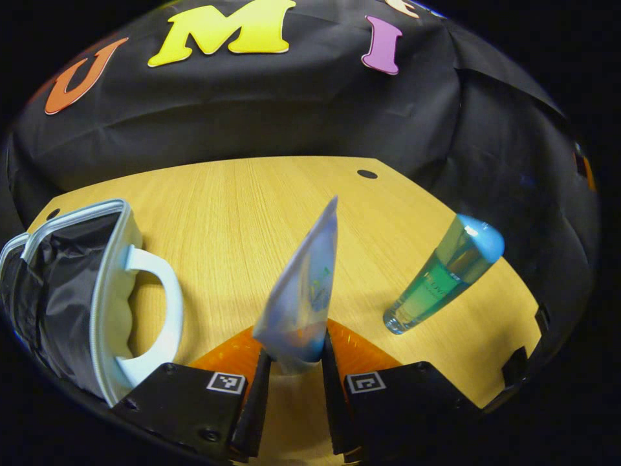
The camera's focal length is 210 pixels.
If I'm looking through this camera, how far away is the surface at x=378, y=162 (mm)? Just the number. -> 571
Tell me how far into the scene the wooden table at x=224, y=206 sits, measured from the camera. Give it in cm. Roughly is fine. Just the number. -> 29
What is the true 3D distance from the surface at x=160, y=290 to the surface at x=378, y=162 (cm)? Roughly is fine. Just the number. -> 63
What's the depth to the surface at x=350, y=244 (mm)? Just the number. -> 254
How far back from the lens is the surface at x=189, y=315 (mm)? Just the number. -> 150
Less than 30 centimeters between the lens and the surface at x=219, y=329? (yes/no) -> Yes
